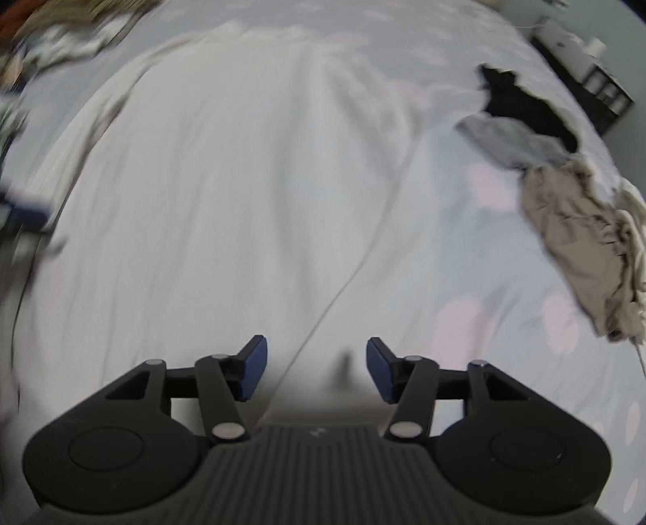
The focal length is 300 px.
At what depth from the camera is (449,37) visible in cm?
47.4

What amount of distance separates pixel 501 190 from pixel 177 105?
407mm

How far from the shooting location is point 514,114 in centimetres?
33.9

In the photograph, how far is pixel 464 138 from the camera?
0.327 m

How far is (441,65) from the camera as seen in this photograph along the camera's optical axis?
40.5 centimetres

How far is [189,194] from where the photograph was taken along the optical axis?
25.8cm

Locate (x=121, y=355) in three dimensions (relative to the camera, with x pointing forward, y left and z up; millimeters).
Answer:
(204, 165, -68)

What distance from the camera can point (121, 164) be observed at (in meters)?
0.266

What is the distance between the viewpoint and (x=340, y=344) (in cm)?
22.1

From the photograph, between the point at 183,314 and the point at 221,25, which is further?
the point at 221,25

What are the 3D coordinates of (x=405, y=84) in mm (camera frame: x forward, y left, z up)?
(362, -122, 272)

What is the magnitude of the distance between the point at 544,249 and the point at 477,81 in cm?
34.2

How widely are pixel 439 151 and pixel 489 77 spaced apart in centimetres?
28.8

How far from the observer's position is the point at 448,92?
370 millimetres

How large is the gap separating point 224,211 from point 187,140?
0.114 meters

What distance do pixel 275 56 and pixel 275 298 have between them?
36.7cm

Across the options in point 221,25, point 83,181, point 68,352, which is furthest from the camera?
point 221,25

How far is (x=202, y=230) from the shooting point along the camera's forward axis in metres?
0.246

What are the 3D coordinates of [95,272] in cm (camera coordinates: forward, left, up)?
(22.3, 21.0, 0.1)

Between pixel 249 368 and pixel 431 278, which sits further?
pixel 431 278

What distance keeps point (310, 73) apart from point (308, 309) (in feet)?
1.060

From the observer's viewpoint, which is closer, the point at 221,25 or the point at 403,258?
the point at 403,258

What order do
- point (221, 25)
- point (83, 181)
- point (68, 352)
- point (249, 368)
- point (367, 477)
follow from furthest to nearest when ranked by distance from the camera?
point (221, 25) > point (83, 181) > point (68, 352) > point (249, 368) > point (367, 477)
